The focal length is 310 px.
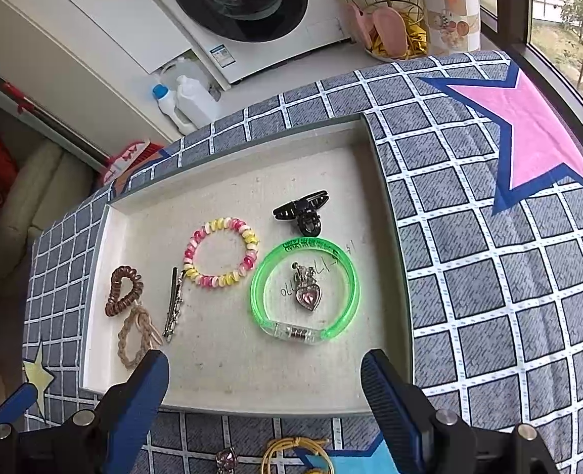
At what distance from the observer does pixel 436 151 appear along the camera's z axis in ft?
0.751

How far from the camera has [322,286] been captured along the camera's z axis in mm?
217

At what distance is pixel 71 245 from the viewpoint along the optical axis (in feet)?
1.245

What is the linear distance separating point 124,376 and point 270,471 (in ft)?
0.563

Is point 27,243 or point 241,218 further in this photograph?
point 27,243

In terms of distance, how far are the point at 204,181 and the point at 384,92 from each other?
0.649 feet

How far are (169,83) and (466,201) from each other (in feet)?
4.331

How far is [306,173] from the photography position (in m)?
0.264

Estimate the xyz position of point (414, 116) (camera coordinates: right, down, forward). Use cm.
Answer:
(11.1, -11.0, 25.1)

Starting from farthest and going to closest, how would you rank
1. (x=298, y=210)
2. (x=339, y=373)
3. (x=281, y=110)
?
(x=281, y=110)
(x=298, y=210)
(x=339, y=373)

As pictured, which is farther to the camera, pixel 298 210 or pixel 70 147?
pixel 70 147

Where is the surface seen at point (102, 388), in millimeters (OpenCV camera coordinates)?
(-190, 149, 244)

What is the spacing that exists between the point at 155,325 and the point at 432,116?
0.314 m

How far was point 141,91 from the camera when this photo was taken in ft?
3.480

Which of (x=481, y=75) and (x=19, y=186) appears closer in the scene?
(x=481, y=75)

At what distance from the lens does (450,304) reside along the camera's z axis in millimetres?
183

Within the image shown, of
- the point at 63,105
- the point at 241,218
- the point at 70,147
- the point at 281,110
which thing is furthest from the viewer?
the point at 70,147

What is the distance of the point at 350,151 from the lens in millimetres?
257

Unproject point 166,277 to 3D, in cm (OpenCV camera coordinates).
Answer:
(-11.7, 3.6, 27.4)

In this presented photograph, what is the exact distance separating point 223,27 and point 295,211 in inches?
44.47

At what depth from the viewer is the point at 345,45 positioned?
1.180 metres

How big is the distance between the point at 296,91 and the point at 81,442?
336mm

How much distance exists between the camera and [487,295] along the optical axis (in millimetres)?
175
